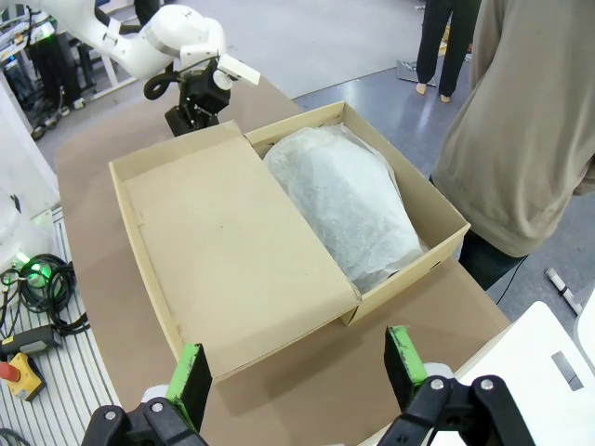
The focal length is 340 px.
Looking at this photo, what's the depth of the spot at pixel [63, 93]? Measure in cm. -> 214.3 centimeters
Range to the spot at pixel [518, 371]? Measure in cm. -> 31.8 centimeters
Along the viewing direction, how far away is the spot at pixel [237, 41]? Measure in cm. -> 249.0 centimeters
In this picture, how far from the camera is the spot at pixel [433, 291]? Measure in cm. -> 47.9 centimeters
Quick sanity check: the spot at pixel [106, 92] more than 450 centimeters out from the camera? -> no
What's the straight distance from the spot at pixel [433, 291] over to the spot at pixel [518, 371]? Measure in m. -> 0.187 meters
